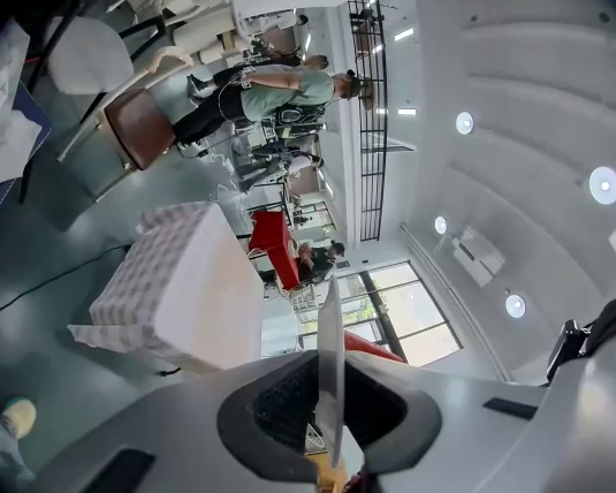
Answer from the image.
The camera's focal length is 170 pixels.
**Question:** Camera-to-surface at (358,124) range (meters)?
**Answer:** approximately 3.82 metres

**Question:** How long would a straight line from the surface at (316,298) to the surface at (229,333) be (meters)?
**Answer:** approximately 4.51 metres

**Question:** Would you say the surface at (190,154) is behind the surface at (316,298), depth-wise, from the camera's view?
**Answer:** no

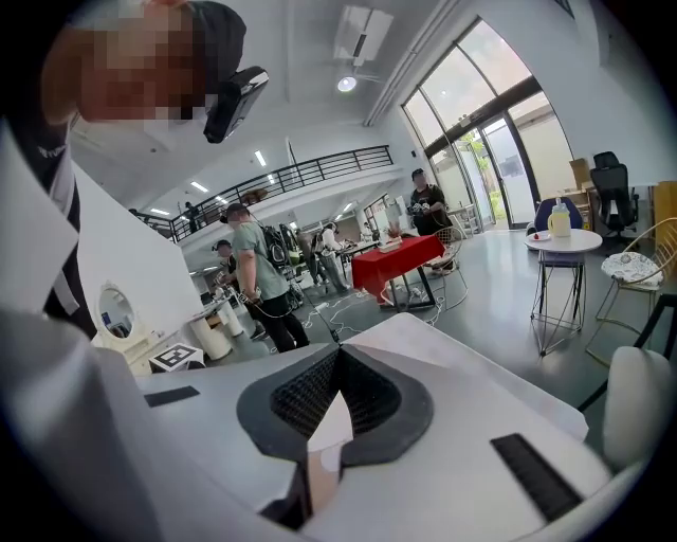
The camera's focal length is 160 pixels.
**Question:** Camera-to-surface at (422,241) range (meters)?
**Answer:** approximately 1.35 metres

**Question:** How long would a straight line from the surface at (478,336) to the surface at (293,146) be (meters)?
**Answer:** approximately 6.00 metres

**Question:** Would you say the surface at (478,336) is behind the surface at (348,126), depth-wise, from the camera's view?
**Answer:** no

